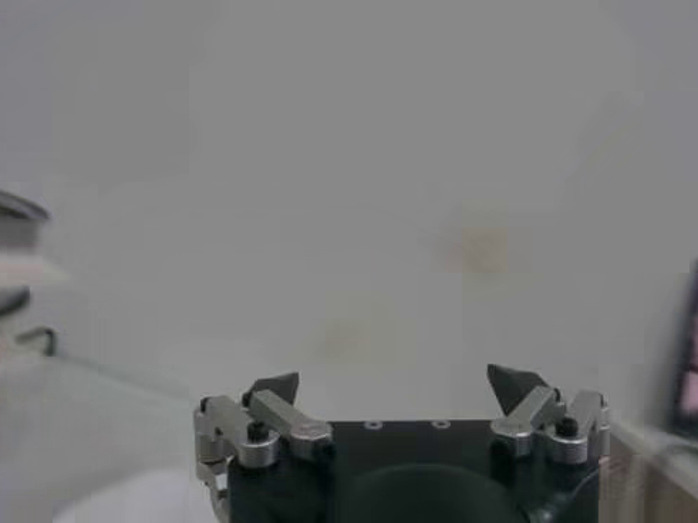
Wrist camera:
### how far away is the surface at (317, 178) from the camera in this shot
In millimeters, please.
It's about 659 millimeters away.

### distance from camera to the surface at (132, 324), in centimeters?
The depth is 65.7 centimeters.

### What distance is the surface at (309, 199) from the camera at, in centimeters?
Approximately 65.9 centimeters.

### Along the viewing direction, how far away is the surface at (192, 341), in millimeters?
I'd say 659 millimeters.

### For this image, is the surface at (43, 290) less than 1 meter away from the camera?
Yes.

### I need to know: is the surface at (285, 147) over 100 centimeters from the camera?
No.

